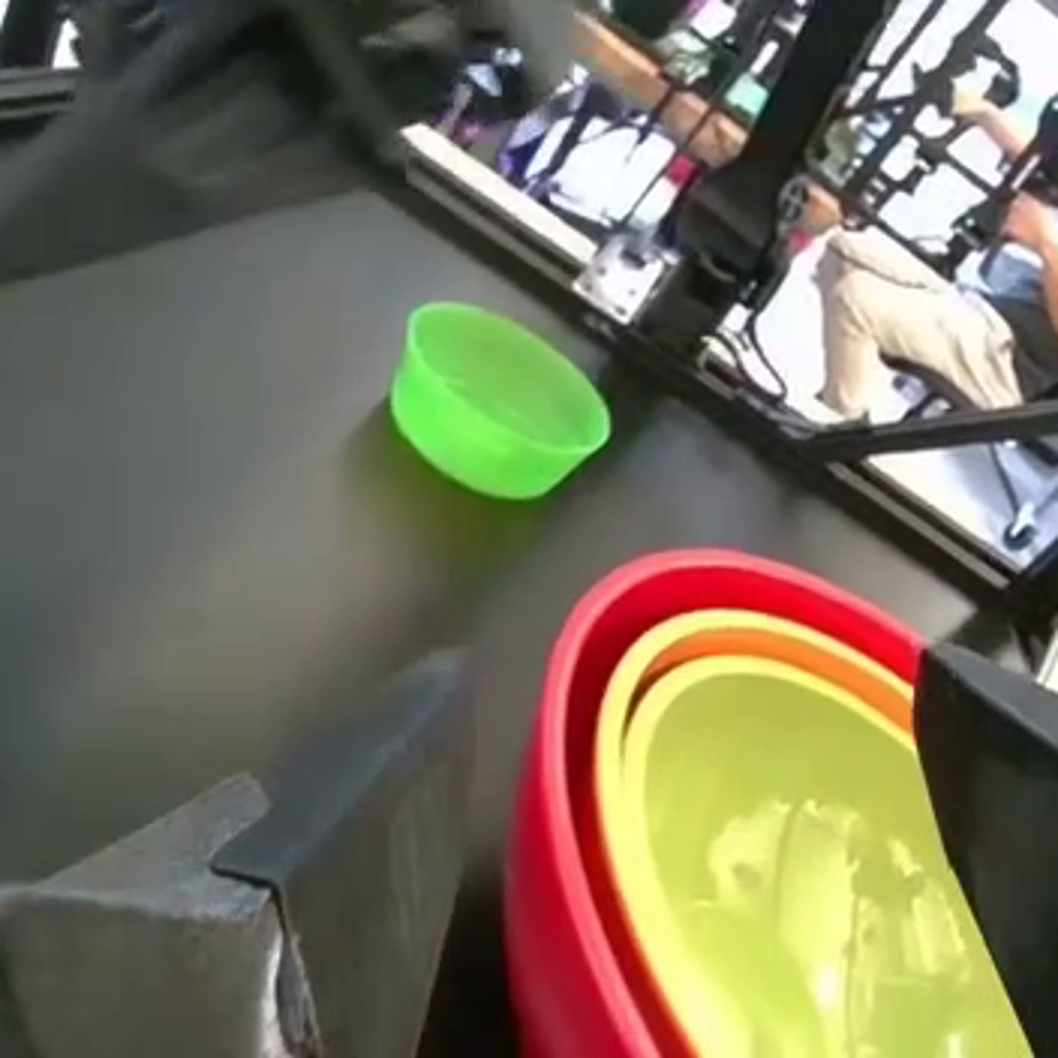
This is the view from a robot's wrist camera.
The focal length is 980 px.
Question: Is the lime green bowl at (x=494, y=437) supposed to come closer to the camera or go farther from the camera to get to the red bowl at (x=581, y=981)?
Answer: Closer.

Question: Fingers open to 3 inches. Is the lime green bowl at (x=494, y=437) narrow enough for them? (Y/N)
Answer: N.

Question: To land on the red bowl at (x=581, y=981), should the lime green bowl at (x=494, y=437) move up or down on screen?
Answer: Down.

